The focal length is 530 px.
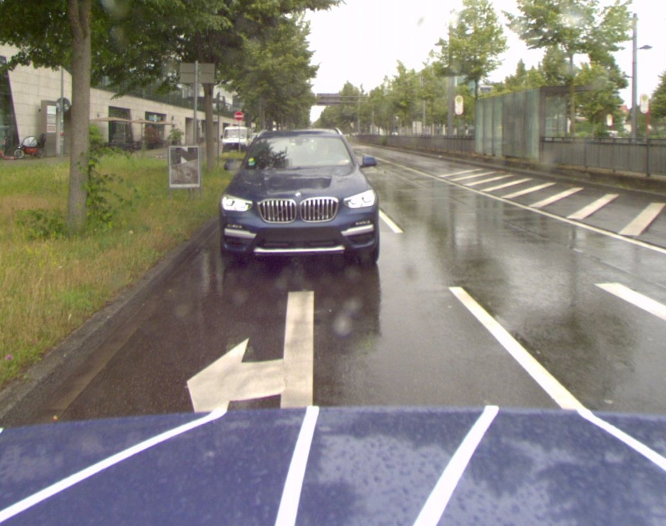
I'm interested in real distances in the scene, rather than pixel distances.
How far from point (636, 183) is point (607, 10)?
6320 millimetres

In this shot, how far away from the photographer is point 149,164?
64.3 feet

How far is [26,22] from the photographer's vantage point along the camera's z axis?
19.9 ft

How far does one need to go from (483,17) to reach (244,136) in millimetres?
21869

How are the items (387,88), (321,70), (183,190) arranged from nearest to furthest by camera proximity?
(183,190) → (321,70) → (387,88)

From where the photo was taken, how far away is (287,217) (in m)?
5.64

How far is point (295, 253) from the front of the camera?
18.4 feet

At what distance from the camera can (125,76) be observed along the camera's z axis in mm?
16542

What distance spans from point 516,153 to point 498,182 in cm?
411

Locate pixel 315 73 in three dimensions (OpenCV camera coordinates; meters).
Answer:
(-1.23, -12.84, 34.24)

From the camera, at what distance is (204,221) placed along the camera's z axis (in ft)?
30.4

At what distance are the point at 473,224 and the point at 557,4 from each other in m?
9.94

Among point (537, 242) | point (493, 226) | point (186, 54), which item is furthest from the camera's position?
point (186, 54)

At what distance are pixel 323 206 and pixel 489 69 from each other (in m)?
21.6

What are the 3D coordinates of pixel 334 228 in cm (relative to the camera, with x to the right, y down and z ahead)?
(0, -39, 581)

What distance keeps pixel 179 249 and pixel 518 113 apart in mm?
17044

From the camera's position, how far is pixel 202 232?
28.8ft

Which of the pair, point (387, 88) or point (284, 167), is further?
point (387, 88)

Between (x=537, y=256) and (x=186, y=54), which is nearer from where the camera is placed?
(x=537, y=256)

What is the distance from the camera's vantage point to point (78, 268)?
585 cm

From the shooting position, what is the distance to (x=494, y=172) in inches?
816

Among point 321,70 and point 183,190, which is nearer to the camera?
point 183,190

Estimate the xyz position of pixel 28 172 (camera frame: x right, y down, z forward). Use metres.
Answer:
(-8.81, -2.59, 14.72)
